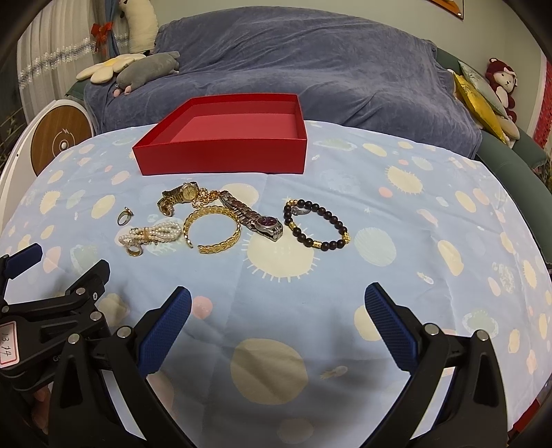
Operator: In this picture, how far from the camera is the silver watch at (257,221)? [centimeters] Just the number.
Robot: 20.5
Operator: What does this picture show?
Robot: Black gripper jaws reach over a table with a pale blue spotted tablecloth, where several pieces of jewelry lie in front of an open red box, with a covered sofa and plush toys behind.
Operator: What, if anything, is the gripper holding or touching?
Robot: The gripper isn't holding anything.
